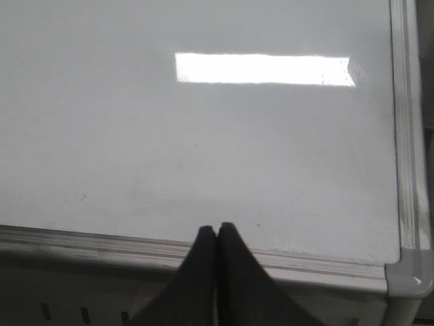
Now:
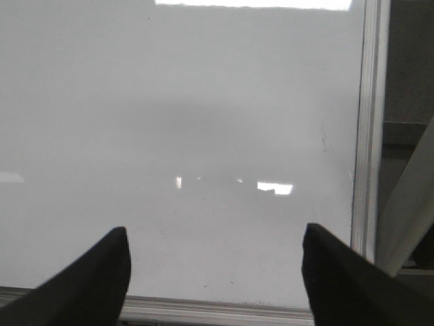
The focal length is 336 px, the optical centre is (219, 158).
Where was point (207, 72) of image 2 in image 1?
[231, 11]
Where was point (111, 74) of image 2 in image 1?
[137, 16]
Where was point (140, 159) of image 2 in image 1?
[160, 94]
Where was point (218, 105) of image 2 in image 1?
[242, 41]
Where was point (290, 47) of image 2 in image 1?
out of view
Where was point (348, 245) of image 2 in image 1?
[395, 183]
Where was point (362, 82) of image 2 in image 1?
[392, 18]
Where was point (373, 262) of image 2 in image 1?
[426, 200]
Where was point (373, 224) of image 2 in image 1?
[422, 157]
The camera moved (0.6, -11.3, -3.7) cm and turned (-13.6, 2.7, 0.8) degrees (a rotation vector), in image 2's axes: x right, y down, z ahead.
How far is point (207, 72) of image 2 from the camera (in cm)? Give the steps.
Match in image 1: (231, 11)
Lens distortion: small
With the camera's turn undone = (231, 11) rotated by (13.6, -2.7, -0.8) degrees = (213, -97)
Shift in y = -97 - 72 = -169 px
Pixels from centre = -97 - 158 = -255 px
Depth = (focal length · move down - pixels from centre · move ahead) / shift = (336 · (-11.3) - (-255) · (-3.7)) / (-169) = (-3796.8 - 943.5) / (-169) = -4740.3 / (-169) = 28.0 cm
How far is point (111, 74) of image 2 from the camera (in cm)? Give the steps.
Match in image 1: (137, 16)
Lens distortion: small
With the camera's turn undone = (137, 16) rotated by (13.6, -2.7, -0.8) degrees = (104, -92)
Shift in y = -92 - 74 = -166 px
Pixels from centre = -92 - 158 = -250 px
Depth = (focal length · move down - pixels from centre · move ahead) / shift = (336 · (-11.3) - (-250) · (-3.7)) / (-166) = (-3796.8 - 925) / (-166) = -4721.8 / (-166) = 28.4 cm
